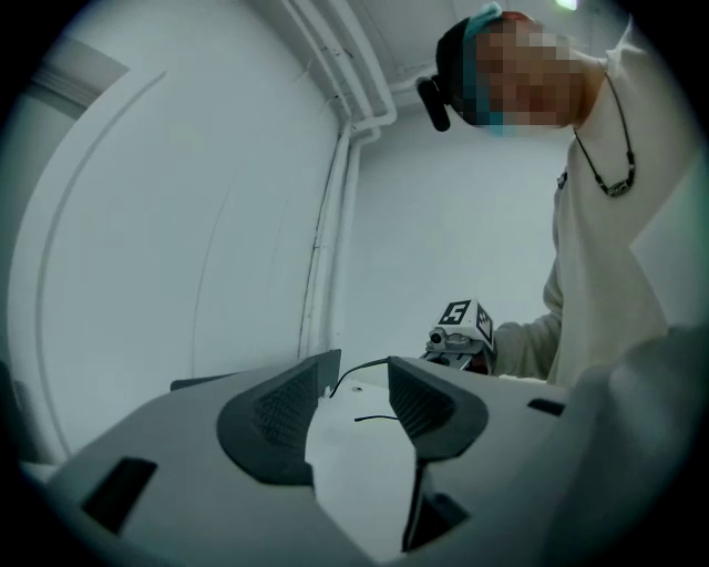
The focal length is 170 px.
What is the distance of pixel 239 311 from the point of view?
54.1cm

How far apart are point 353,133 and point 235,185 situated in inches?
52.11

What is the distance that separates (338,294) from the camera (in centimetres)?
103.8

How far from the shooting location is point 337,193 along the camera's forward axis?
1054mm

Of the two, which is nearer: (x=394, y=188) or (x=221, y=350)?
(x=221, y=350)

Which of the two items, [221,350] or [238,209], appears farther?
[238,209]

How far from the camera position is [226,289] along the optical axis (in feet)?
1.634

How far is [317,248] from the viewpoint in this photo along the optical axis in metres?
0.927

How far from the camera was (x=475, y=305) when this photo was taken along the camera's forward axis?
0.223 meters

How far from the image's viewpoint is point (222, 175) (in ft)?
1.461

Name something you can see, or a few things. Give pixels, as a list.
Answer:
- glasses (374, 418)

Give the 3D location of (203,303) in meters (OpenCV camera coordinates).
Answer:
(-0.482, 0.076, 0.421)

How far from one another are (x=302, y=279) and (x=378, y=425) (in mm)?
796

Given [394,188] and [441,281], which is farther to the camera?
[394,188]

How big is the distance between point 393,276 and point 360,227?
0.454 metres

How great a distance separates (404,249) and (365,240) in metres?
0.292

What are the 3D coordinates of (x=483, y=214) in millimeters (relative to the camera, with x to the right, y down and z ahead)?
(847, -434, 896)

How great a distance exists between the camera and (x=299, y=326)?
2.724 ft
